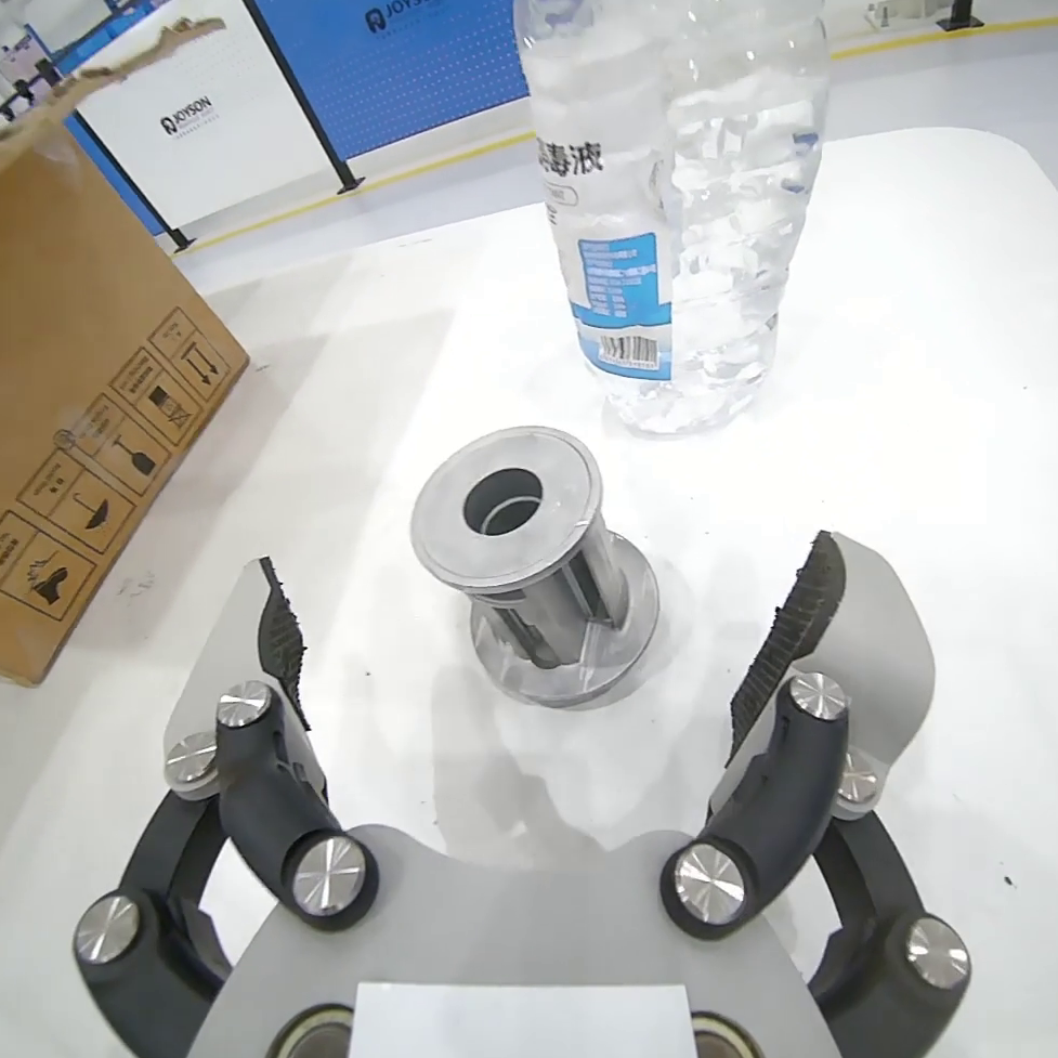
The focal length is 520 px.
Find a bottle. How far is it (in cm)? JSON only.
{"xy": [679, 90], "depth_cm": 11.9}
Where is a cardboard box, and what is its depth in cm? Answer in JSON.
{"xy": [53, 368], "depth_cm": 25.4}
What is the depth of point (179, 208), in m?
3.147
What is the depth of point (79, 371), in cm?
26.5
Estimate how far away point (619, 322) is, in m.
0.165
